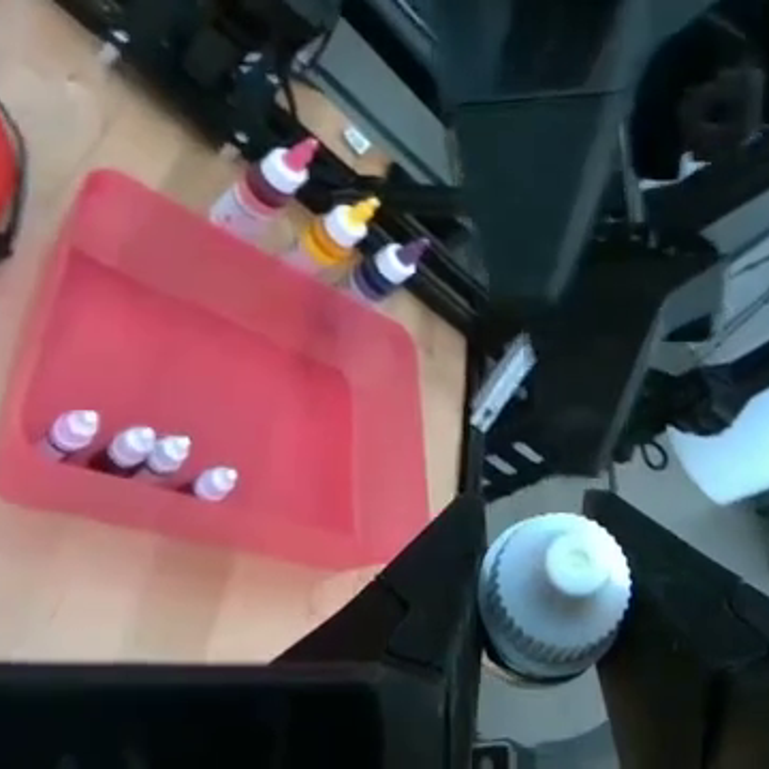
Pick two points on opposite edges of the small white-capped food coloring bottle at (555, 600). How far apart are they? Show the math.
True span ≈ 1.9 cm
Edges: (555, 513), (555, 680)
Span in the image = 680 − 513 = 167 px
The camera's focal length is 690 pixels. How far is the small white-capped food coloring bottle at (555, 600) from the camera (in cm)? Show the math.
Depth = focal length × true span ÷ span in the image = 690 × 1.9 ÷ 167 = 7.9 cm
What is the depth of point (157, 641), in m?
0.364
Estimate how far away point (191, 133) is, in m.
0.551
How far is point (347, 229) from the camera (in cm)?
49.3
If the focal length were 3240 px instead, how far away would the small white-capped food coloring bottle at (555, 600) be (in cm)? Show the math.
Depth = focal length × true span ÷ span in the image = 3240 × 1.9 ÷ 167 = 36.9 cm
